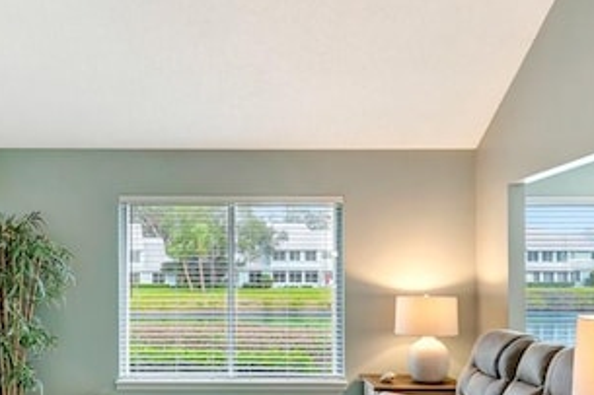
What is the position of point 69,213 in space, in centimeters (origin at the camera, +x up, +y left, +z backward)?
(-13, 181, -458)

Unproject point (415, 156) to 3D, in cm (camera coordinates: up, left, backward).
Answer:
(30, -92, -493)

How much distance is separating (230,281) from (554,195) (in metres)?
2.77

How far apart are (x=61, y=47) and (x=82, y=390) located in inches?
99.3

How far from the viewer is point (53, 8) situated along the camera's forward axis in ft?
11.5

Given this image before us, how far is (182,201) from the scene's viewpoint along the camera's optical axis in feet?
15.4

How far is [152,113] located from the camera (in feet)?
14.3

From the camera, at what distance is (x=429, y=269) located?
4802mm

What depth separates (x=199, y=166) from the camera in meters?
4.75

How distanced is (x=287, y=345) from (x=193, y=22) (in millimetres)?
2494

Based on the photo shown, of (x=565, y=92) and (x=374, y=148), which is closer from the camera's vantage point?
(x=565, y=92)

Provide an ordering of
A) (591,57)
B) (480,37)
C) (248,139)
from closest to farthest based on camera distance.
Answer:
(591,57) < (480,37) < (248,139)

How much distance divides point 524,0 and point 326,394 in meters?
2.96

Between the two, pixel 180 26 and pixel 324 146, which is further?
pixel 324 146

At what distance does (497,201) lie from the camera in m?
4.50

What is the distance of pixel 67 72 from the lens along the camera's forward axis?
3.95 meters

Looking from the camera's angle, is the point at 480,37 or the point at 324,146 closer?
the point at 480,37

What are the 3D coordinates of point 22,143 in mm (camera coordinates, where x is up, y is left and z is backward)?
(421, 2157, -4577)

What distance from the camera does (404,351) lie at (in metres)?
4.69

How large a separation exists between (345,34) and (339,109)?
697 millimetres

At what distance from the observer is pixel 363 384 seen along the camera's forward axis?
4557 millimetres

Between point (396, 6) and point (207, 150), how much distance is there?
182cm

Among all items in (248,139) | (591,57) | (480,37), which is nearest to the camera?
(591,57)
